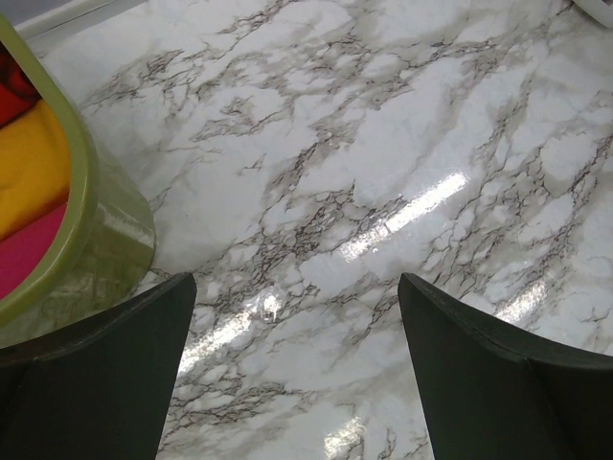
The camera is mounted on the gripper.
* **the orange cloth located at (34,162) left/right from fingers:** left: 7 inches
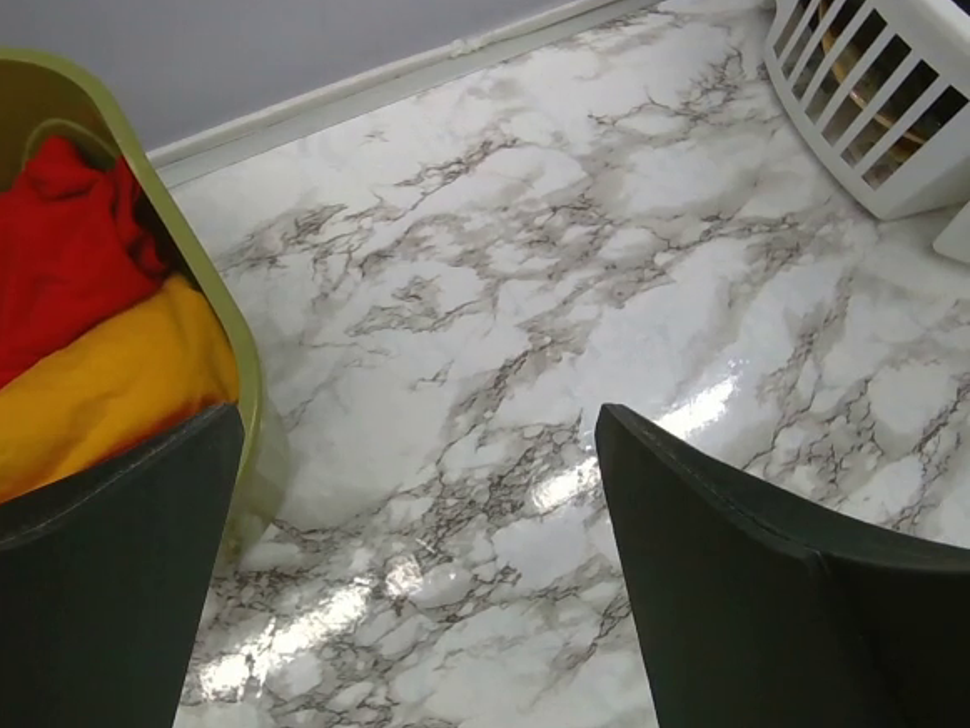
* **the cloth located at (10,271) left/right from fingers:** left: 9 inches
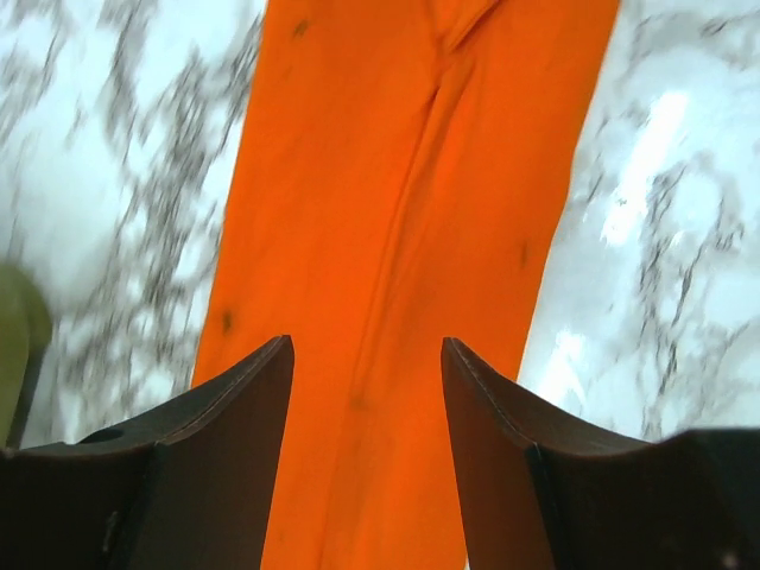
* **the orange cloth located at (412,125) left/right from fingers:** right: 1 inch
